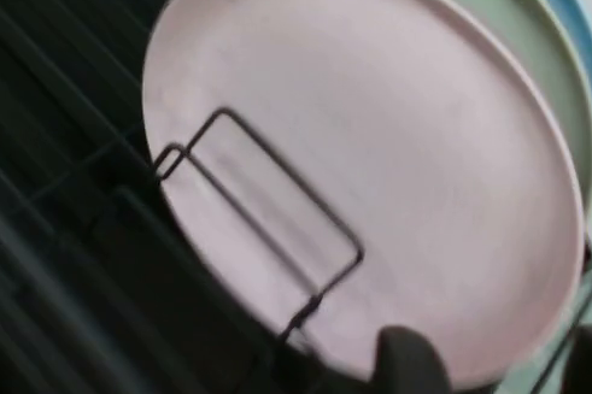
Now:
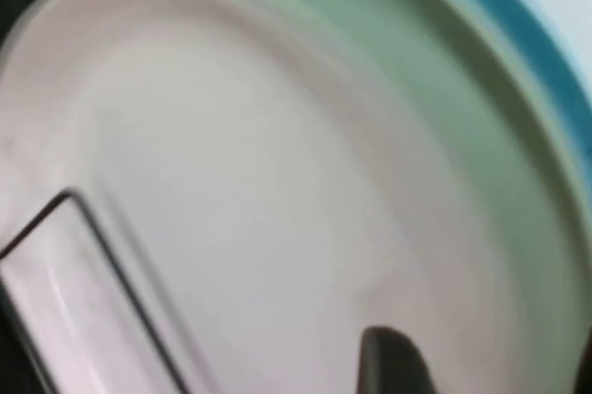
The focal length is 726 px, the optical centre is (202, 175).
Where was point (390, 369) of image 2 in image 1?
on the gripper
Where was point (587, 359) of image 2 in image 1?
on the gripper
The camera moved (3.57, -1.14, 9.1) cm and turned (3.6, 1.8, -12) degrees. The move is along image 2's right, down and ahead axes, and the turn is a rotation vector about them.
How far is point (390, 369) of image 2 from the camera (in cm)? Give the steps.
In image 1: it moves with the camera, so can't triangulate
Estimated depth ≈ 9.6 cm
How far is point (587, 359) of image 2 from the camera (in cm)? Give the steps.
In image 1: it moves with the camera, so can't triangulate
Estimated depth ≈ 11.4 cm
